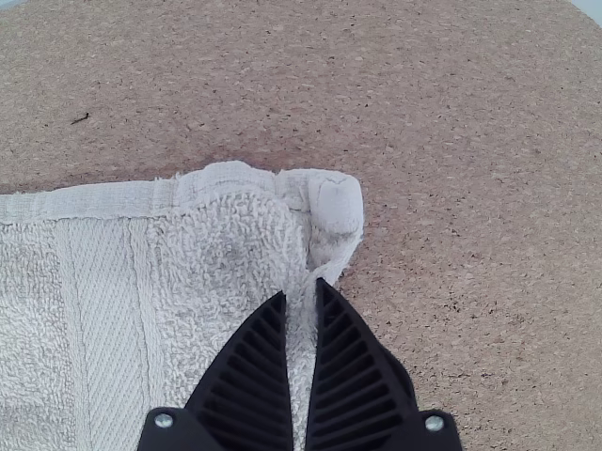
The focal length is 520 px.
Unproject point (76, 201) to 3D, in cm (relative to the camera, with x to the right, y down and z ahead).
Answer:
(-6.2, -0.9, 12.7)

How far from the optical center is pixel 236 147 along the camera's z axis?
0.129 metres

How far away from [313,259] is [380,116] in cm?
4.1

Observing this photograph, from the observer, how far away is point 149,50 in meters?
0.129

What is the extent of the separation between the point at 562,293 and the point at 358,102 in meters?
0.077

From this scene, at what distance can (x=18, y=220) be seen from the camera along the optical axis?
126 millimetres

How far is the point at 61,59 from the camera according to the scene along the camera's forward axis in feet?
0.423

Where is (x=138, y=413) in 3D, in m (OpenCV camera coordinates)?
(-0.046, 0.048, 0.127)

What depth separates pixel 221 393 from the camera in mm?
107

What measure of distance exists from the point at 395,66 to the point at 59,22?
10.3 centimetres

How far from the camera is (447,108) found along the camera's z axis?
130 millimetres

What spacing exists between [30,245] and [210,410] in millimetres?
70

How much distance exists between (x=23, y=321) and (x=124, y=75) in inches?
3.00

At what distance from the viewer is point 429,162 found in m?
0.130

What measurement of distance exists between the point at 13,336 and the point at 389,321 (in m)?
0.107

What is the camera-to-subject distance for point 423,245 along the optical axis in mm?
128

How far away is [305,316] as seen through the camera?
4.99 inches

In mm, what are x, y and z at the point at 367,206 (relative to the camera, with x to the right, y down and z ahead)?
(15, -8, 129)
